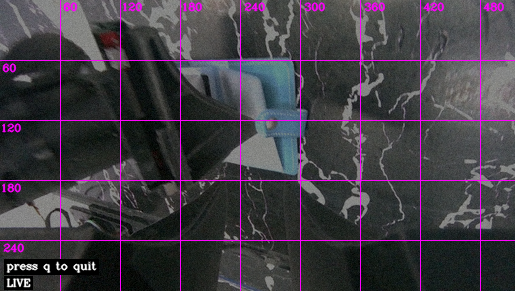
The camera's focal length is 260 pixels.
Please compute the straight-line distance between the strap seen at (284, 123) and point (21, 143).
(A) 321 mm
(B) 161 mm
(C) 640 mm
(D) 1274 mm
B
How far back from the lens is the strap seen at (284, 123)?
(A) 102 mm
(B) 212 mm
B
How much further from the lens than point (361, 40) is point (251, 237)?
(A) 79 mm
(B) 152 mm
B
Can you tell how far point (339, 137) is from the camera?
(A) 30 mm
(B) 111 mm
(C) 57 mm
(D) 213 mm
D
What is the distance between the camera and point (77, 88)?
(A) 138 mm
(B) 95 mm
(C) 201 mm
A
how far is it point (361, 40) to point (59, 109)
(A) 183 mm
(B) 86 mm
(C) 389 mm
A
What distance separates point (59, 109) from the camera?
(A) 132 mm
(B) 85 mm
A
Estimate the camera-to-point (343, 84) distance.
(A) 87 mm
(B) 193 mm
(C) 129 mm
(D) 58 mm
B
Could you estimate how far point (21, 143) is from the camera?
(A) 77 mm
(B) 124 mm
B
